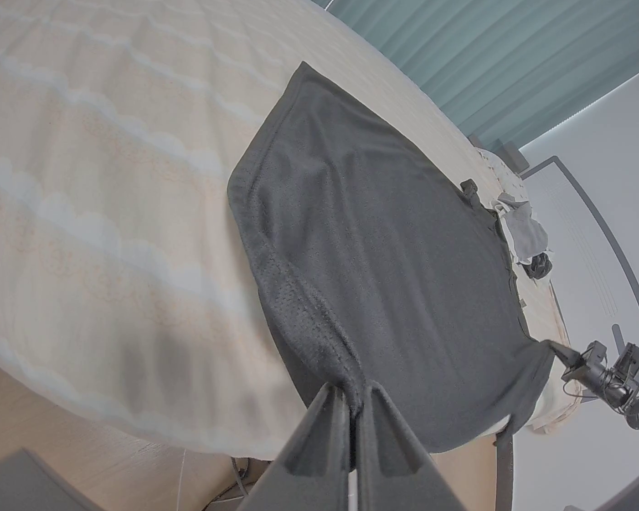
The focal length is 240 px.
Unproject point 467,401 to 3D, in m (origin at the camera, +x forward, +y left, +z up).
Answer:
(0.192, -0.151, -0.153)

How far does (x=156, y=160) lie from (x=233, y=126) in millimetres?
71

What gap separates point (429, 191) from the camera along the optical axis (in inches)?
13.11

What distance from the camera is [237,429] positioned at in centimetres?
10.2

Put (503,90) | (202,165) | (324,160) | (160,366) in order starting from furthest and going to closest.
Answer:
(503,90) → (324,160) → (202,165) → (160,366)

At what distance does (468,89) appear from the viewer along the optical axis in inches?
48.21

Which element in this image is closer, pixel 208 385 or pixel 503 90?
pixel 208 385

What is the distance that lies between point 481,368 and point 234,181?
12.46 inches

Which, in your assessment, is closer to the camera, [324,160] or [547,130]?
[324,160]

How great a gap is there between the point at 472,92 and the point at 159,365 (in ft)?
6.50

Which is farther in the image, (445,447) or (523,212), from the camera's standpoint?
(523,212)

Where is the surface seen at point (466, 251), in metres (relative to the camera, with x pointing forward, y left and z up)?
(0.325, -0.225, 0.008)

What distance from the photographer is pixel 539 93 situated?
104.3 cm

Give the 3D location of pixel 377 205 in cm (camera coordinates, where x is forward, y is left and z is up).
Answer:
(23.1, -5.8, 5.1)

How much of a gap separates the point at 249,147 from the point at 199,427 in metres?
0.18

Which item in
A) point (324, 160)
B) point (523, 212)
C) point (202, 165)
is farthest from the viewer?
point (523, 212)

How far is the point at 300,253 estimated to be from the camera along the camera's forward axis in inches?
6.07

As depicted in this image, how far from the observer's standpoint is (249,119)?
0.19 m

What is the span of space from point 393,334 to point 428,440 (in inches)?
3.93

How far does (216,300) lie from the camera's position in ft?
0.39

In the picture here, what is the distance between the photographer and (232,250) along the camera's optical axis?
134 millimetres

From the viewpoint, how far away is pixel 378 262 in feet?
0.64

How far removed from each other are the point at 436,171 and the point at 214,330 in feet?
1.44
